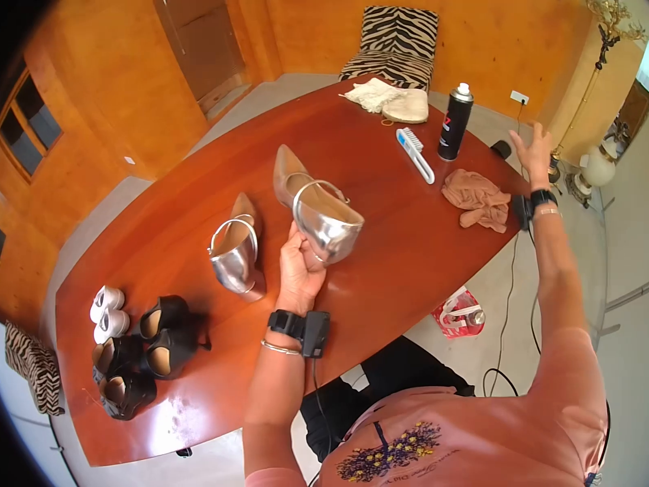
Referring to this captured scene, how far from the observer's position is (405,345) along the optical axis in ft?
1.964

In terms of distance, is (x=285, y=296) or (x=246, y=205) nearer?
(x=285, y=296)

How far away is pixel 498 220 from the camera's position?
41.1 cm

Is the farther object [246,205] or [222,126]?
[222,126]

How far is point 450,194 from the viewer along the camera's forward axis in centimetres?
44.9

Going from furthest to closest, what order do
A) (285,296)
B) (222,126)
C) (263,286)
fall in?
(222,126) → (263,286) → (285,296)

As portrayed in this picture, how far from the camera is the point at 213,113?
84.56 inches

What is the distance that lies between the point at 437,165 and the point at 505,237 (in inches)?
10.03

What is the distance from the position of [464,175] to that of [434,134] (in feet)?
0.678

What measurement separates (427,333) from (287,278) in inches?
38.13

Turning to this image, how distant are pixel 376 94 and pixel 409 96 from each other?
100mm

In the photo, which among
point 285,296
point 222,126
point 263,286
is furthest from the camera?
point 222,126

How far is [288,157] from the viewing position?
42.3 cm

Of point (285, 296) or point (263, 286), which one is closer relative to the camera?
point (285, 296)

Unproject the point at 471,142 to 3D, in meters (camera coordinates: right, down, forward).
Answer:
(0.376, -0.268, 0.529)

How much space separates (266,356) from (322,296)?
0.498ft

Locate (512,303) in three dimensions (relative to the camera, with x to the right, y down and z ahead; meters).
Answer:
(0.942, 0.309, 0.970)

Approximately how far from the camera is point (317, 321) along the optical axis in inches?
13.38

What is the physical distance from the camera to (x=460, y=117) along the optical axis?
0.406 metres

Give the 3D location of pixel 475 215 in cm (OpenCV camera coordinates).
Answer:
(29.4, -5.7, 42.0)

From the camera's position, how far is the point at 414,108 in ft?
1.906

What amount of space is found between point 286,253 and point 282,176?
0.126 metres

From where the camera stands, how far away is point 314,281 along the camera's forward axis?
390mm
